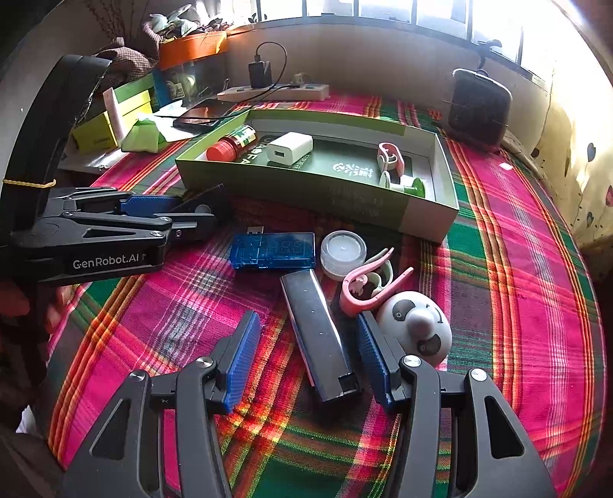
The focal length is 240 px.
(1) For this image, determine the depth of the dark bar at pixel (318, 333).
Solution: 4.3 inches
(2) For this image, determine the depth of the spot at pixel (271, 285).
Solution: 5.5 inches
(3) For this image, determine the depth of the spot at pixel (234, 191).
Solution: 7.4 inches
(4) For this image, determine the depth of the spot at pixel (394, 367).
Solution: 2.8 inches
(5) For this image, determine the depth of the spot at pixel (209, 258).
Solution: 6.1 inches
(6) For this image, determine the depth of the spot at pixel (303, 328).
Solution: 4.4 inches
